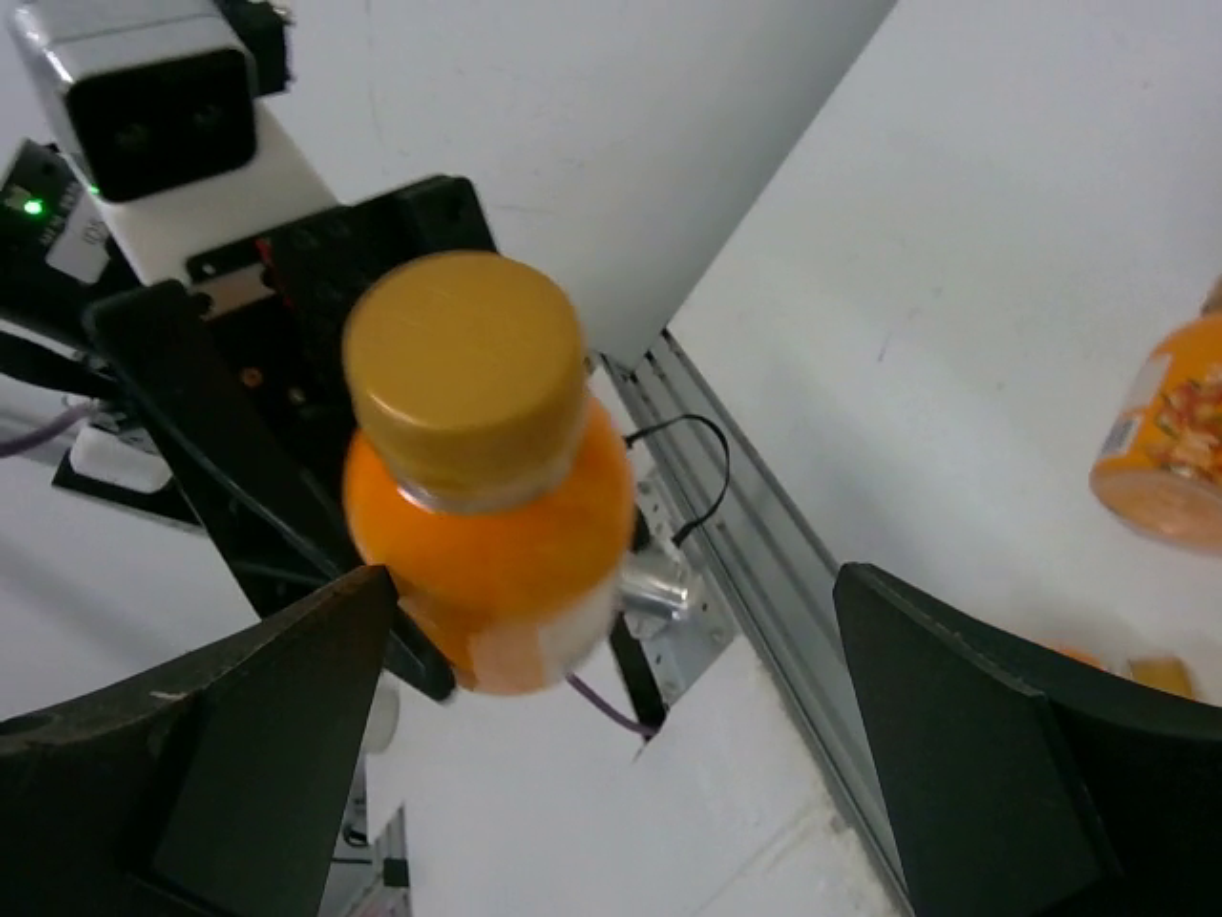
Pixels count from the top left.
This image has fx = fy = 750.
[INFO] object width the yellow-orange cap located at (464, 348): 3.5 centimetres
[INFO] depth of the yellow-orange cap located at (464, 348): 11.3 centimetres
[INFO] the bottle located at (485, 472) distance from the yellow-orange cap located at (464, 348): 1.9 centimetres
